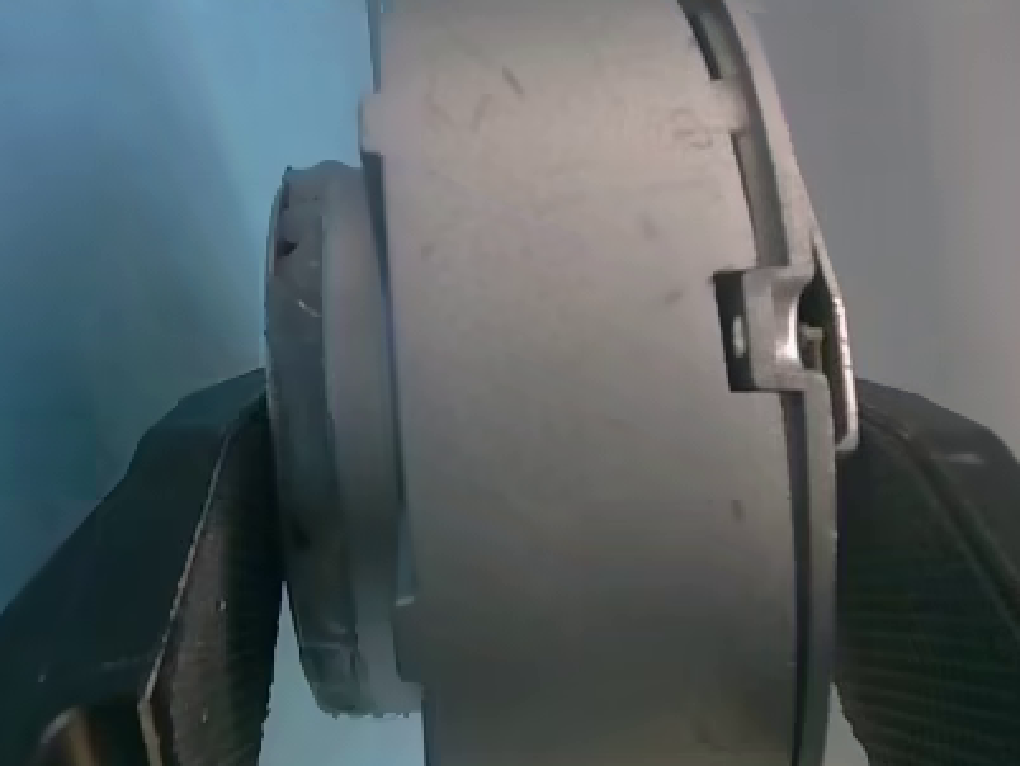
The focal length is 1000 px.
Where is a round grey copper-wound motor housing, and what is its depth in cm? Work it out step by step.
Pixel: (564, 399)
Endpoints: (277, 454), (854, 415)
Apparent size = √((854 − 277)² + (454 − 415)²) = 578 px
Real size ≈ 4.6 cm
Distance = focal length × real size / apparent size = 1000 × 4.6 / 578 = 8.0 cm
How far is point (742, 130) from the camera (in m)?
0.082
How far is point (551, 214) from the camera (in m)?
0.077
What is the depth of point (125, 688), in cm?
6.1
